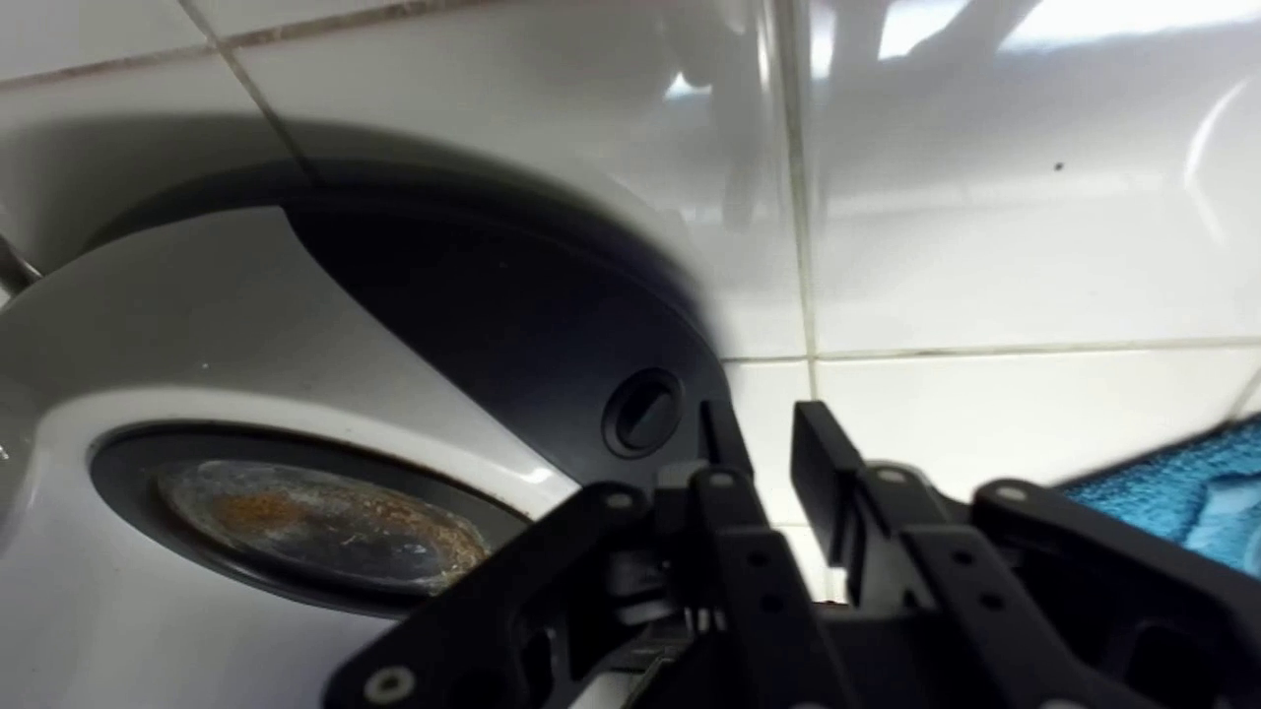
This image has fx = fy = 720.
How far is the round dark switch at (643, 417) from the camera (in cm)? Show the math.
Real span ≈ 1.9 cm
Edges: (643, 371), (643, 455)
Apparent span = 455 − 371 = 84 px
Distance from the camera = focal length × real span ÷ apparent span = 720 × 1.9 ÷ 84 = 16.3 cm
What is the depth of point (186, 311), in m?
0.14
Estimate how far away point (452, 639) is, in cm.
8.9
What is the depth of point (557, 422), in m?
0.15
